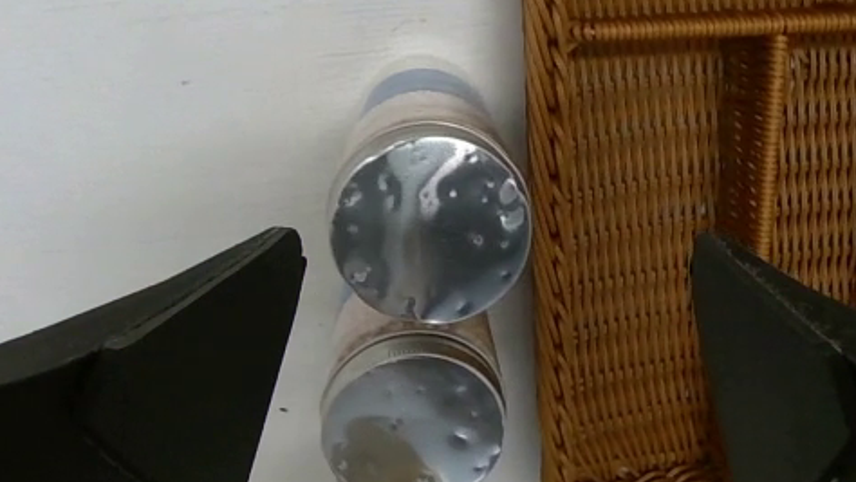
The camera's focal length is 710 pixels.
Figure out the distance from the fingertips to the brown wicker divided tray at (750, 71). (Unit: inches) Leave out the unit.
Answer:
8.2
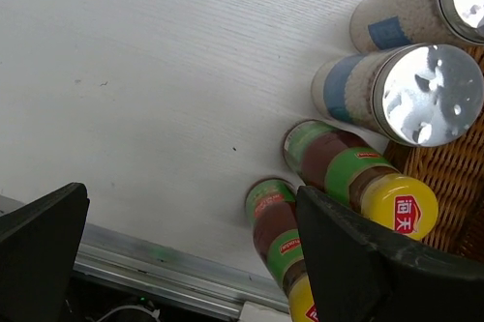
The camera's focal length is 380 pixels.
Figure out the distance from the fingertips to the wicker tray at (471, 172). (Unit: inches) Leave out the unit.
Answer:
13.2
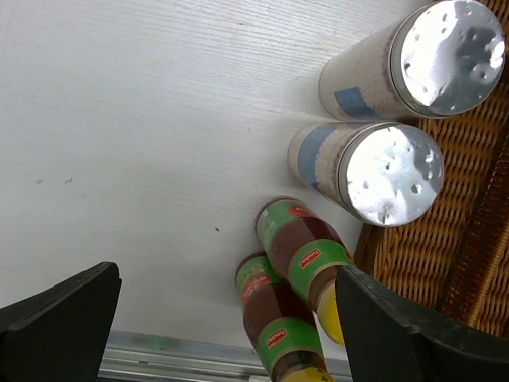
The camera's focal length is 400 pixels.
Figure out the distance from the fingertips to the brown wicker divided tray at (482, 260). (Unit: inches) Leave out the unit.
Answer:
11.7
